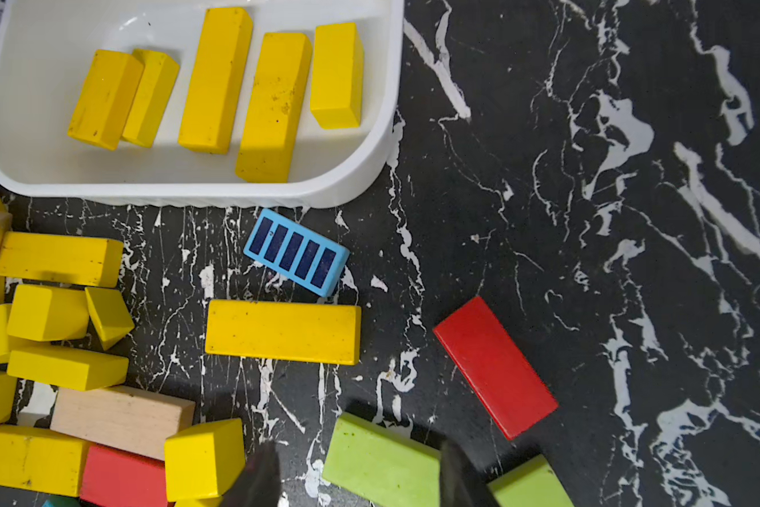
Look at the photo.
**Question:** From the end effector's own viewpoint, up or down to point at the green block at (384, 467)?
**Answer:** down

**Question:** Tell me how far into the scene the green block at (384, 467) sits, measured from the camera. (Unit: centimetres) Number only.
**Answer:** 19.4

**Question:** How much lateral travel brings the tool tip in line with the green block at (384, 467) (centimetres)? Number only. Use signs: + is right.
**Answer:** 1.2

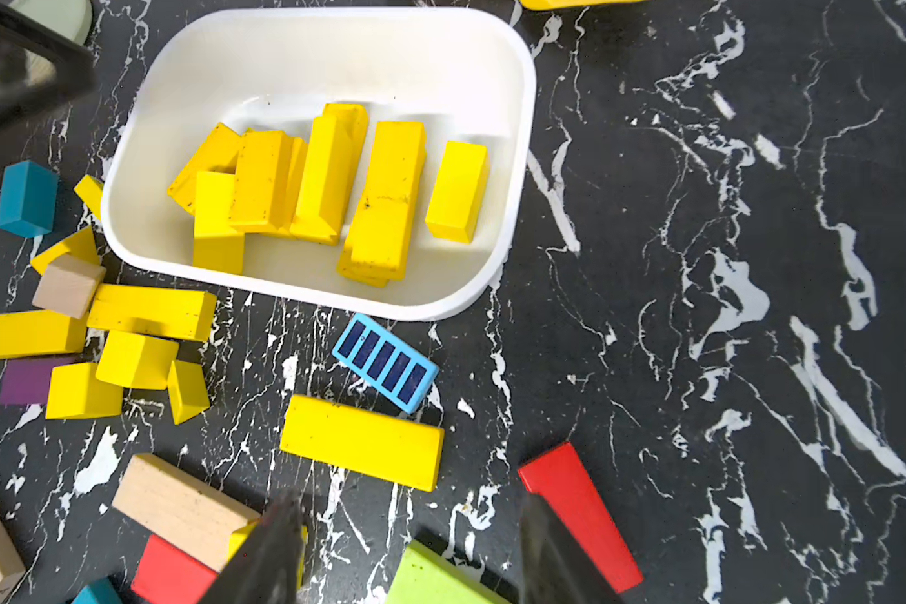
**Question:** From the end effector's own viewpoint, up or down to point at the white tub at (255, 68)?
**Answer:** up

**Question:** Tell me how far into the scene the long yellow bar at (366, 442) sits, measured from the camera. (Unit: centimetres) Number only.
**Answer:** 23.8

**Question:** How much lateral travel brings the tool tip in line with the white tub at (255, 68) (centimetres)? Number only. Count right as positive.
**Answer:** -11.3

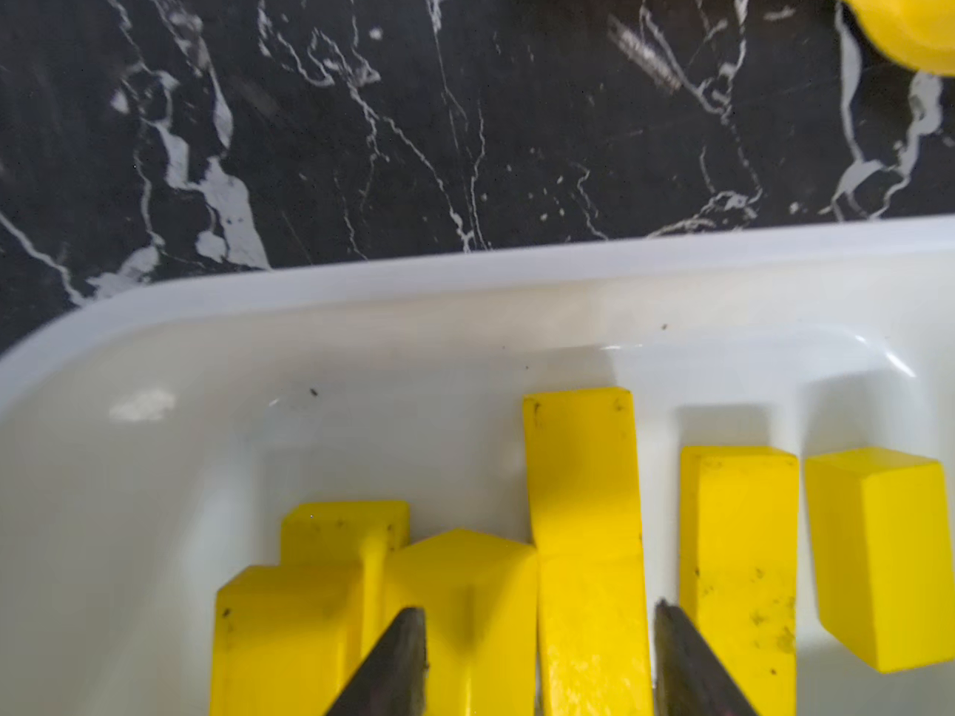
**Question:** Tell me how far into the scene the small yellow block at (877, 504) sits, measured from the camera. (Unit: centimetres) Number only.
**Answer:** 13.0

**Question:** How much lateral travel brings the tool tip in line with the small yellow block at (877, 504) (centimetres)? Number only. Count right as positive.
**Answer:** 8.7

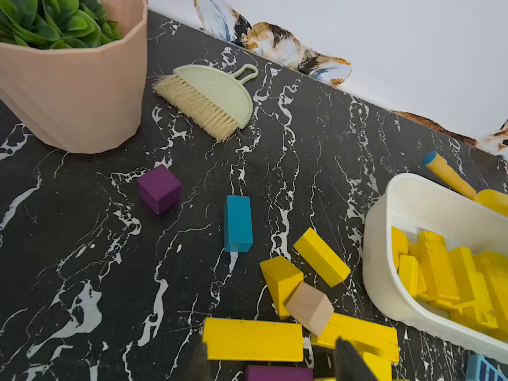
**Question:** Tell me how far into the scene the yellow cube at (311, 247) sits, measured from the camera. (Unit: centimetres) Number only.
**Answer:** 28.1

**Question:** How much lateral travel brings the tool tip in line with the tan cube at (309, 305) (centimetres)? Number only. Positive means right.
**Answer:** 3.2

